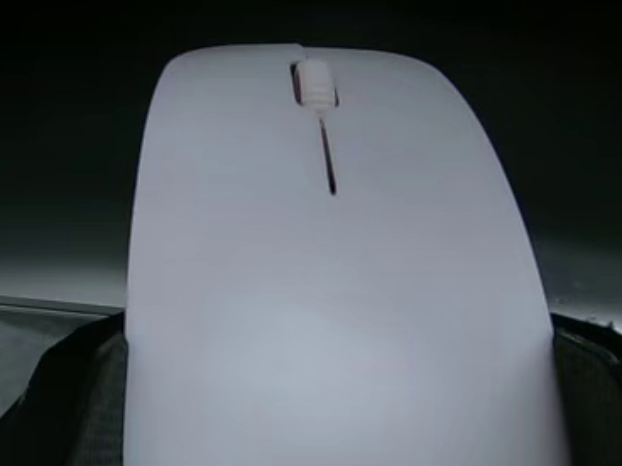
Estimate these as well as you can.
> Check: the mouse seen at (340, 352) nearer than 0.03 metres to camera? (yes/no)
no
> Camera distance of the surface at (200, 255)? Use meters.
0.087 metres
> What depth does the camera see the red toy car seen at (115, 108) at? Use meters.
No red toy car in view, so I can't say.
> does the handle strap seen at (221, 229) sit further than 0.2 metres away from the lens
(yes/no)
I can't spot any handle strap.
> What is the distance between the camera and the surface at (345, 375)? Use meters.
0.077 metres
